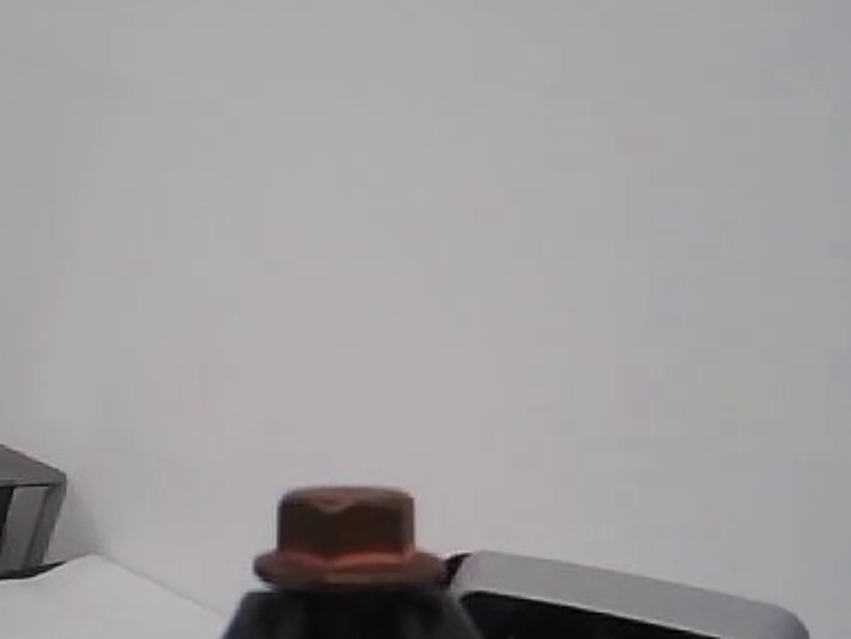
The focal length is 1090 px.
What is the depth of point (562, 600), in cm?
22.0
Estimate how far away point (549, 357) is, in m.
0.760
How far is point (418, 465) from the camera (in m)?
0.795
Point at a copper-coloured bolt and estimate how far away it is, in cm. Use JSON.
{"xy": [343, 538], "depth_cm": 10.6}
